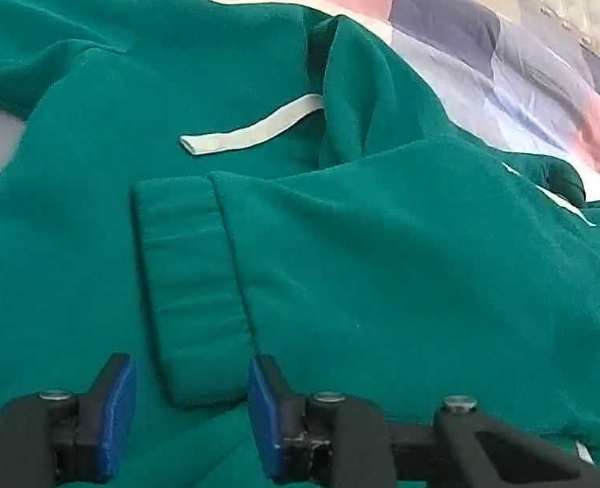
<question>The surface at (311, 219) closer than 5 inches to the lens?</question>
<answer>No</answer>
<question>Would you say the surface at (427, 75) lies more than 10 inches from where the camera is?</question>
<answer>Yes</answer>
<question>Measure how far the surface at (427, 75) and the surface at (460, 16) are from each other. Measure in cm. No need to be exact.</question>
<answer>17 centimeters</answer>
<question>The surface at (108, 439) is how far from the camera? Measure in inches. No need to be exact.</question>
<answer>4 inches</answer>
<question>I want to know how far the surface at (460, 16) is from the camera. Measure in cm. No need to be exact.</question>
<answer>79 centimeters</answer>
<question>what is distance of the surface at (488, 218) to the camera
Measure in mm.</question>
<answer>298 millimeters</answer>
